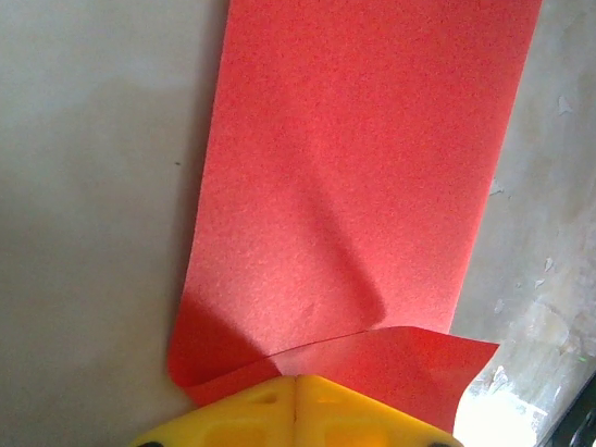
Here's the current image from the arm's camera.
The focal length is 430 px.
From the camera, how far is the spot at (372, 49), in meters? 0.085 m.
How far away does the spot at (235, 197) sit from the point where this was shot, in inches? 2.8 in.
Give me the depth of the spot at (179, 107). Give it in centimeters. 6.2 cm.
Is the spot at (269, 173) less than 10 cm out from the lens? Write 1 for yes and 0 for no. 1
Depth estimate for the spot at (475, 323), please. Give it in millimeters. 154 mm.
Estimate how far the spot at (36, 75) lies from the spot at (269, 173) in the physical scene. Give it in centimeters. 3.7 cm.
